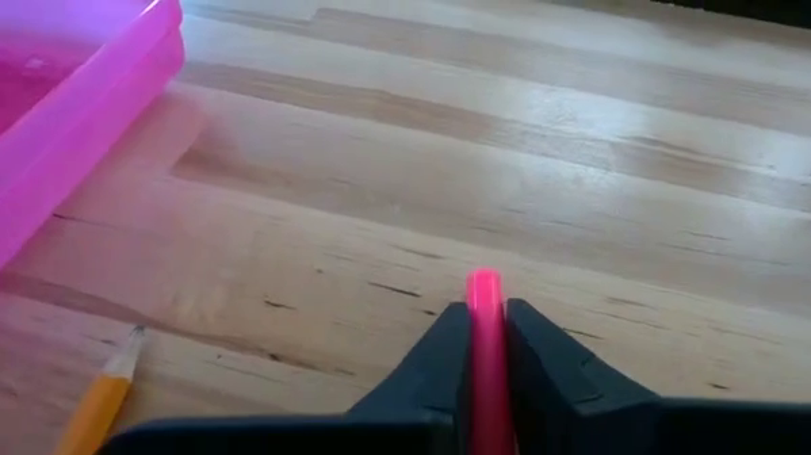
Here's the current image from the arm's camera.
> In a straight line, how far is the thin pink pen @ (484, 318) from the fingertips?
I'd put it at 0.5 inches.
